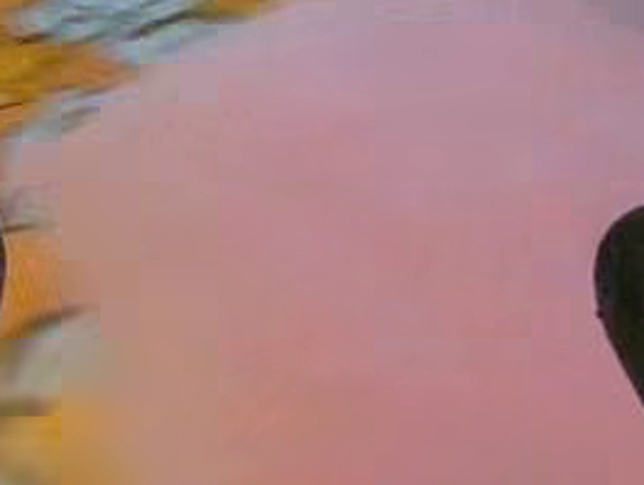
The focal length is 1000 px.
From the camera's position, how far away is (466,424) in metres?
0.211

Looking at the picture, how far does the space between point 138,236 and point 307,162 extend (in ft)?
0.191

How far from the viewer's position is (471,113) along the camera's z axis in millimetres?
274

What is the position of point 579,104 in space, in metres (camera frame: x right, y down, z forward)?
(0.070, -0.038, 0.276)

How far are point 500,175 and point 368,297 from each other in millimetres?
49

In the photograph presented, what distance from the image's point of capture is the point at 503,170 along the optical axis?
0.841 ft

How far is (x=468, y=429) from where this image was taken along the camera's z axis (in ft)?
0.689

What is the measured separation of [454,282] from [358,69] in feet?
0.307

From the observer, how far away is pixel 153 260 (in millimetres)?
284

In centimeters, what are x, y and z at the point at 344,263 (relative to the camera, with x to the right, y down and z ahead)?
(0.5, 0.5, 24.6)

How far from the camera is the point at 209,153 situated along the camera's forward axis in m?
0.296

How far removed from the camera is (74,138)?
0.354 metres

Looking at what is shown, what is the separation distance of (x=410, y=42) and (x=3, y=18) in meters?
0.686

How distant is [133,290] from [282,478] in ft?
0.284

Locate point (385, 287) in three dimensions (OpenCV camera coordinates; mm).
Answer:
(15, 10, 237)

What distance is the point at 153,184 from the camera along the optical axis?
0.303 meters

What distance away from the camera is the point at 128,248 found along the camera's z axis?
29.6cm
